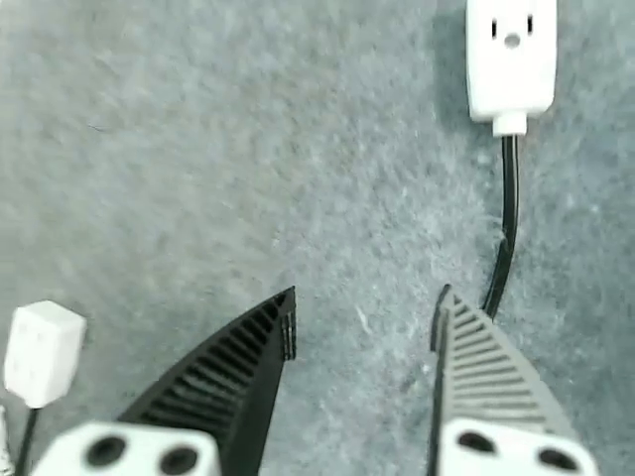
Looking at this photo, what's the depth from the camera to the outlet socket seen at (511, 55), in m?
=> 0.161 m
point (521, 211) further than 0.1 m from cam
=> Yes
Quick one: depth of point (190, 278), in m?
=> 0.223 m
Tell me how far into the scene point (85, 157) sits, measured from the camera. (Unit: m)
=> 0.237 m
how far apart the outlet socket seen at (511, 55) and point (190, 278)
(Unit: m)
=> 0.170 m
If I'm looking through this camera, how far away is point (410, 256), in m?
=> 0.192 m
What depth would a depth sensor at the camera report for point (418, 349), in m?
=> 0.193 m
